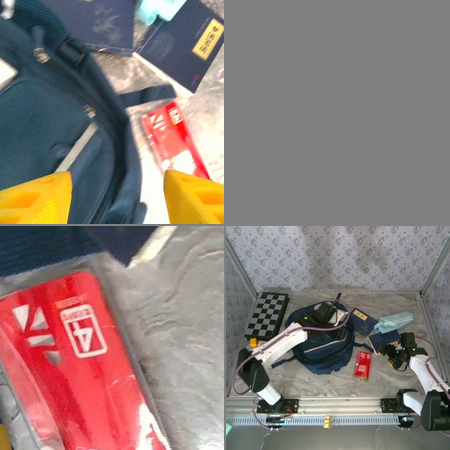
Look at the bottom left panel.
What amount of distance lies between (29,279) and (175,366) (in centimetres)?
8.2

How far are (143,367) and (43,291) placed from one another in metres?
0.06

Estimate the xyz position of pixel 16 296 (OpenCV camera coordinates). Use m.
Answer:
(-0.045, -0.020, 0.203)

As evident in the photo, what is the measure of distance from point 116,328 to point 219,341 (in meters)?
0.04

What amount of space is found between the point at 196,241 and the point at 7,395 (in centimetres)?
16.1

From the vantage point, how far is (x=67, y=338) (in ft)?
0.62

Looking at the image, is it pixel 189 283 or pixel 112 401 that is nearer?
pixel 189 283

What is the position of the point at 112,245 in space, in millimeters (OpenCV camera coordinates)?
(0, -31, 140)

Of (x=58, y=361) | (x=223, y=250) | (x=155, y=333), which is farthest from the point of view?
(x=58, y=361)

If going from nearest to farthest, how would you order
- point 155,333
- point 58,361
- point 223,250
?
point 223,250 < point 155,333 < point 58,361

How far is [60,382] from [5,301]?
1.87 inches

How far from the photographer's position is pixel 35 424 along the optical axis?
233 millimetres

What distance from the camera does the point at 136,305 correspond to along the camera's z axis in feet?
0.55

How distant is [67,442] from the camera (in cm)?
22.4

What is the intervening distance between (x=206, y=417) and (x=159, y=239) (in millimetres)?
78

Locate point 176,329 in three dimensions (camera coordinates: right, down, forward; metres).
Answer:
(0.025, -0.003, 0.162)

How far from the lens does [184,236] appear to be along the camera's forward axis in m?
0.14

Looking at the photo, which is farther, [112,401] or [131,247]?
[112,401]

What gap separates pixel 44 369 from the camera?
8.30 inches

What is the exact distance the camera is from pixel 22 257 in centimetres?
16.4

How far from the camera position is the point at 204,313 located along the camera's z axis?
151 millimetres

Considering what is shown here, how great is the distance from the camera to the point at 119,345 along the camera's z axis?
17.6 centimetres

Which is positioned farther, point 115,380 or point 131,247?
point 115,380
